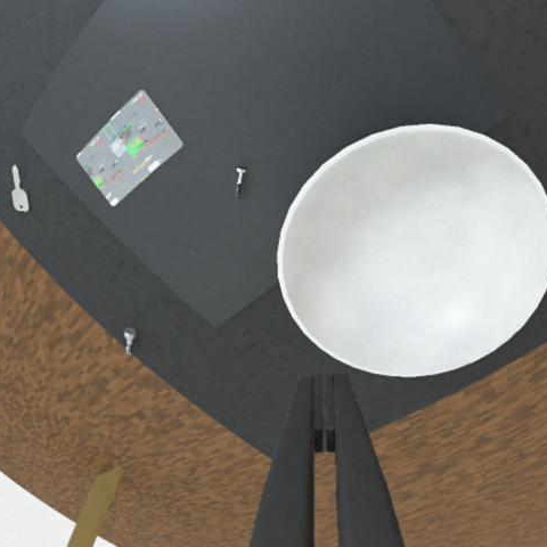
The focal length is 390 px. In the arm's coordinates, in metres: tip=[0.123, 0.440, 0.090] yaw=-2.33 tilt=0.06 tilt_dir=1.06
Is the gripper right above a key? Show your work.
Key: at (19, 193)
Where the gripper would land: (336, 198)
Offset right in the image ≈ -0.289 m
Offset up in the image ≈ 0.013 m
Image right, in the arm's axes = (cos(yaw), sin(yaw)) = (cos(-2.33), sin(-2.33)) = (-0.688, -0.725)
Image up, in the arm's axes = (-sin(yaw), cos(yaw)) = (0.725, -0.688)
Move = offset right * image right + offset up * image up = -0.289 * (-0.688, -0.725) + 0.013 * (0.725, -0.688) = (0.208, 0.201) m
Goal = tip + move = (0.123, 0.440) + (0.208, 0.201) = (0.331, 0.641) m
Length of the move = sqrt(0.208^2 + 0.201^2) = 0.289 m
Lined up (within 0.02 m)? 0.289 >= 0.02, so no
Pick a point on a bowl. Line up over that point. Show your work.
Bowl: at (417, 251)
Where the gripper would land: (336, 198)
Offset right in the image ≈ 0.062 m
Offset up in the image ≈ -0.045 m
Image right, in the arm's axes = (cos(yaw), sin(yaw)) = (cos(-2.33), sin(-2.33)) = (-0.688, -0.725)
Image up, in the arm's axes = (-sin(yaw), cos(yaw)) = (0.725, -0.688)
Move = offset right * image right + offset up * image up = 0.062 * (-0.688, -0.725) + (-0.045) * (0.725, -0.688) = (-0.075, -0.014) m
Goal = tip + move = (0.123, 0.440) + (-0.075, -0.014) = (0.048, 0.426) m
Length of the move = sqrt((-0.075)^2 + (-0.014)^2) = 0.076 m
Lined up already (within 0.02 m)? 0.076 >= 0.02, so no
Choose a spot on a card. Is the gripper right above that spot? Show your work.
Card: at (129, 148)
Where the gripper would land: (336, 198)
Offset right in the image ≈ -0.157 m
Offset up in the image ≈ 0.039 m
Image right, in the arm's axes = (cos(yaw), sin(yaw)) = (cos(-2.33), sin(-2.33)) = (-0.688, -0.725)
Image up, in the arm's axes = (-sin(yaw), cos(yaw)) = (0.725, -0.688)
Move = offset right * image right + offset up * image up = -0.157 * (-0.688, -0.725) + 0.039 * (0.725, -0.688) = (0.136, 0.087) m
Goal = tip + move = (0.123, 0.440) + (0.136, 0.087) = (0.259, 0.527) m
Length of the move = sqrt(0.136^2 + 0.087^2) = 0.161 m
Lined up (within 0.02 m)? 0.161 >= 0.02, so no
